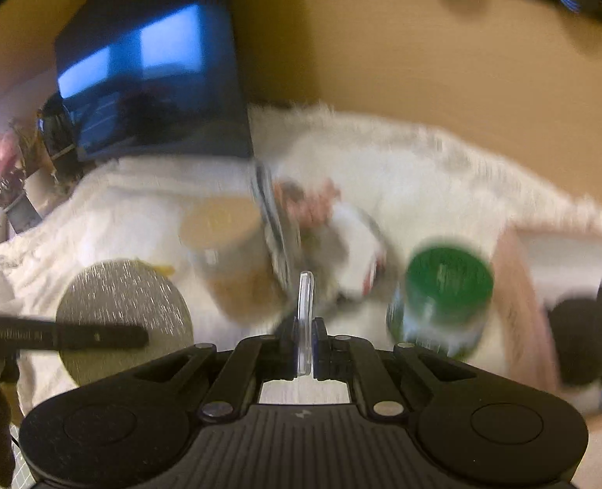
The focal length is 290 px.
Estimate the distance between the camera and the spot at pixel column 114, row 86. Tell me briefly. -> Looks like 39.2 centimeters.
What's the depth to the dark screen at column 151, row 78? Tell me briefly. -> Estimated at 34.6 centimeters.
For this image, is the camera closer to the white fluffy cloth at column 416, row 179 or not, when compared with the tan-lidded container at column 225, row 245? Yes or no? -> No
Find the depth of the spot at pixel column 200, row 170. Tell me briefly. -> 42.5 centimeters.
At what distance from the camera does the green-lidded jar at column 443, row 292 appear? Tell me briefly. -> Maybe 17.2 centimeters.
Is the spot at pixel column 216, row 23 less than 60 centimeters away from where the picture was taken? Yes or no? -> Yes
